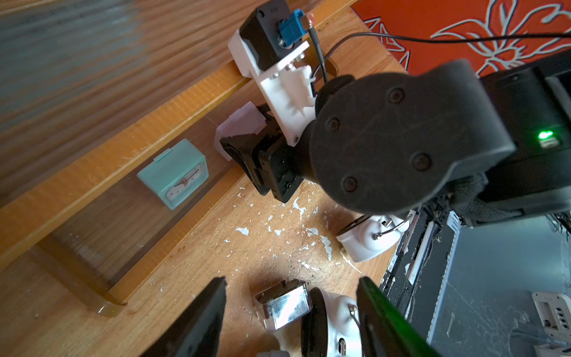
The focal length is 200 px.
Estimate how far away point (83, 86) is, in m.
0.267
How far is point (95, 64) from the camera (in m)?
0.280
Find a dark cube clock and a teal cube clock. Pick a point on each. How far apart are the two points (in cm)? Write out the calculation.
Dark cube clock: pixel (283, 304), depth ≈ 22.3 cm
Teal cube clock: pixel (176, 173), depth ≈ 20.5 cm
Difference in the image plane ≈ 17.5 cm
Depth difference = 22.3 − 20.5 = 1.8 cm
Total distance = √(difference in the image plane² + depth difference²) = √(17.5² + 1.8²) = 17.6 cm
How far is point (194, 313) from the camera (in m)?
0.069
